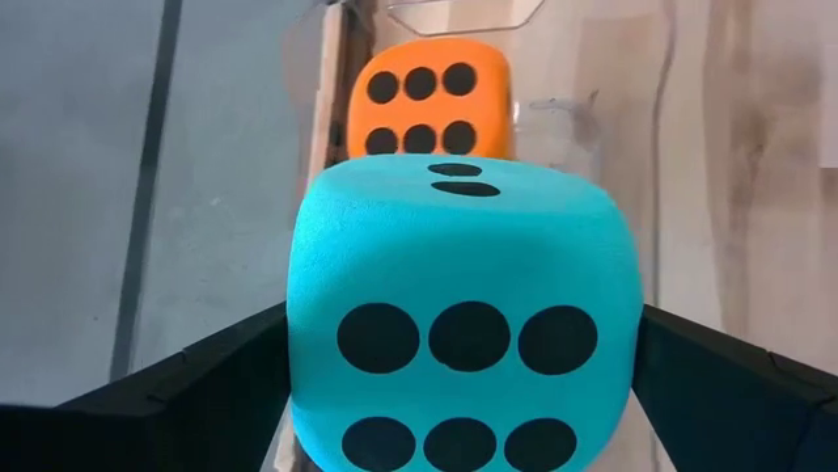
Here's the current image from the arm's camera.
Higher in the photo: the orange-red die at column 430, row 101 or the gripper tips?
the orange-red die at column 430, row 101
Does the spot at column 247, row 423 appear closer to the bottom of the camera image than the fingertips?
yes
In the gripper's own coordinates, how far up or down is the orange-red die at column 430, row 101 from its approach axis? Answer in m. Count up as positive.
0.048
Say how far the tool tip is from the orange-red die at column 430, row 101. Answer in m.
0.125
